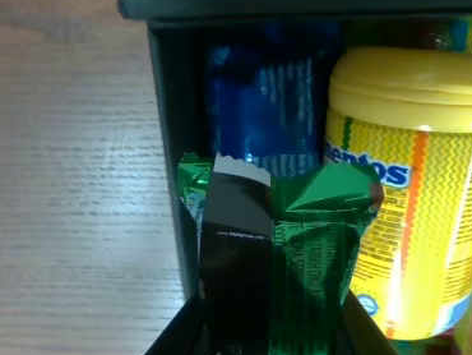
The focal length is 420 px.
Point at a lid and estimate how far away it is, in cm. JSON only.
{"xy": [439, 91], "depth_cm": 10.7}
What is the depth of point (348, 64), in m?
0.118
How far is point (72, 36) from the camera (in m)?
0.167
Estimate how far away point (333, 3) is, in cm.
9.0
